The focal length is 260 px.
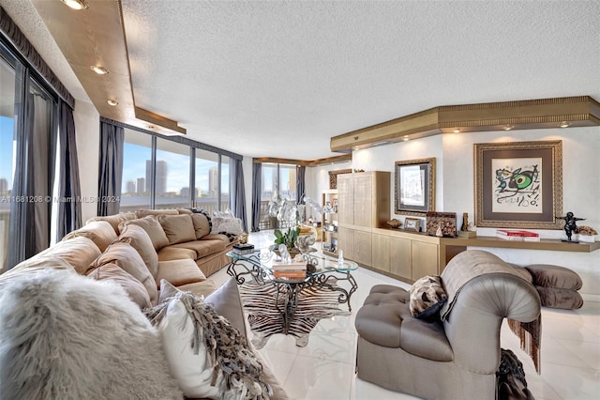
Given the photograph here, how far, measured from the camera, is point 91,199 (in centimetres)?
369

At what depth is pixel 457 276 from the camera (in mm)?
1651

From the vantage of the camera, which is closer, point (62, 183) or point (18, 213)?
point (18, 213)

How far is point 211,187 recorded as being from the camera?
6934 mm

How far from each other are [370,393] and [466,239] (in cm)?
252

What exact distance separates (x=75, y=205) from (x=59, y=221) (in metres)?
0.33

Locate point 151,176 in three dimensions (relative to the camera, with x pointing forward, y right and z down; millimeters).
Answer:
(5074, -2939, -454)

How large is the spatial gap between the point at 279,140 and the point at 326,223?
2.29m

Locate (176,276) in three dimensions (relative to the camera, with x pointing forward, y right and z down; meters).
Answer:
(2.46, -1.18, 0.73)

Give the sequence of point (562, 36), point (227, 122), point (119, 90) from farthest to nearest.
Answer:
point (227, 122) → point (119, 90) → point (562, 36)

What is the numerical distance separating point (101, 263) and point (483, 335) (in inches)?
91.2

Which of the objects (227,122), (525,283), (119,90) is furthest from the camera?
(227,122)

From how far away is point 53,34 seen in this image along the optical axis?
5.51 ft

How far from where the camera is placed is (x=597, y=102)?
120 inches

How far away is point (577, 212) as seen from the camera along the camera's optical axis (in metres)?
3.20

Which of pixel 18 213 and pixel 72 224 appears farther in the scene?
pixel 72 224

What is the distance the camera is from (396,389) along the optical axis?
169 cm

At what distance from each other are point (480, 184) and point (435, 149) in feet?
2.47

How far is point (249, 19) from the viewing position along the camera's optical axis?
1701 mm

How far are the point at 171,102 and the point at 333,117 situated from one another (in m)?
2.23

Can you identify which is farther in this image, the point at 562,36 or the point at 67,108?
the point at 67,108

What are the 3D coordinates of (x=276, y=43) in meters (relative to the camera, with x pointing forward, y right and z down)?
(1.96, -0.18, -1.19)

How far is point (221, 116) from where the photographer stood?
389 cm
